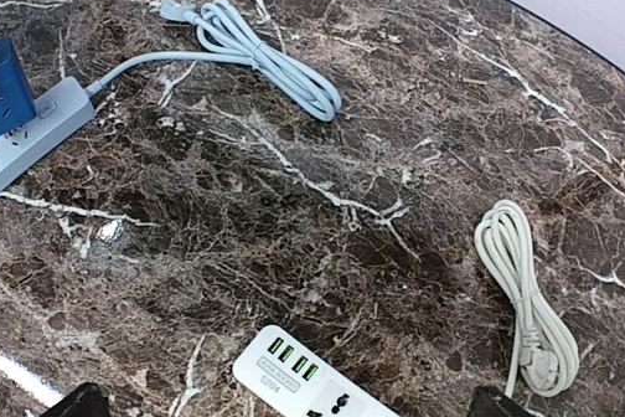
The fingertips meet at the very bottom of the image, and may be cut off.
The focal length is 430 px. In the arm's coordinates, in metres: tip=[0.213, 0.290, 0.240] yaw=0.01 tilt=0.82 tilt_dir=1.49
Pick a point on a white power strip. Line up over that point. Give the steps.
White power strip: pixel (277, 366)
Going straight down, the gripper lands at: (265, 378)
Offset right in the picture ≈ 0.008 m
Offset up in the picture ≈ 0.008 m
Picture right, in the arm's axes = (cos(yaw), sin(yaw)) = (cos(0.01), sin(0.01)) = (1.000, 0.010)
Picture up, in the arm's axes = (-sin(yaw), cos(yaw)) = (-0.010, 1.000)
Move = offset right · picture right + offset up · picture up = 0.008 · (1.000, 0.010) + 0.008 · (-0.010, 1.000) = (0.008, 0.008) m
New position = tip + move = (0.213, 0.290) + (0.008, 0.008) = (0.221, 0.298) m
Distance to move = √(0.008² + 0.008²) = 0.011 m
Lined up already (within 0.02 m)? 0.011 < 0.02, so yes
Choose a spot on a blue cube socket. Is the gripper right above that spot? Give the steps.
Blue cube socket: pixel (11, 108)
Going straight down, the gripper lands at: (265, 378)
Offset right in the picture ≈ -0.206 m
Offset up in the picture ≈ 0.184 m
Picture right, in the arm's axes = (cos(yaw), sin(yaw)) = (cos(0.01), sin(0.01)) = (1.000, 0.010)
Picture up, in the arm's axes = (-sin(yaw), cos(yaw)) = (-0.010, 1.000)
Move = offset right · picture right + offset up · picture up = -0.206 · (1.000, 0.010) + 0.184 · (-0.010, 1.000) = (-0.208, 0.182) m
New position = tip + move = (0.213, 0.290) + (-0.208, 0.182) = (0.005, 0.472) m
Distance to move = √((-0.208)² + 0.182²) = 0.276 m
Lined up (within 0.02 m)? 0.276 ≥ 0.02, so no
